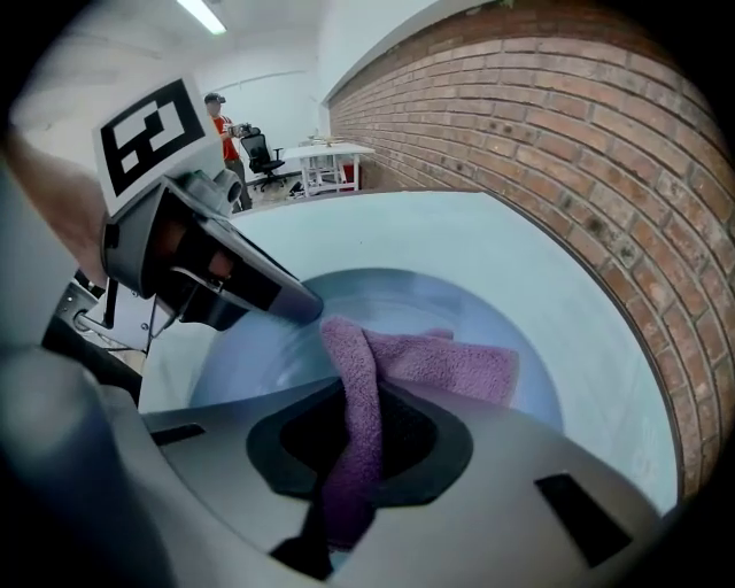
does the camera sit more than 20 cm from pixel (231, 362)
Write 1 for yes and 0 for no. 0
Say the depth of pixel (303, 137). About 264.7 cm
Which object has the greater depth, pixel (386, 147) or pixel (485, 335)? Pixel (386, 147)
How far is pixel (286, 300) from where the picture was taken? About 10.9 cm
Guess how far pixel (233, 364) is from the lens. About 10.4 cm
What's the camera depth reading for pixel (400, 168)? About 95.2 cm
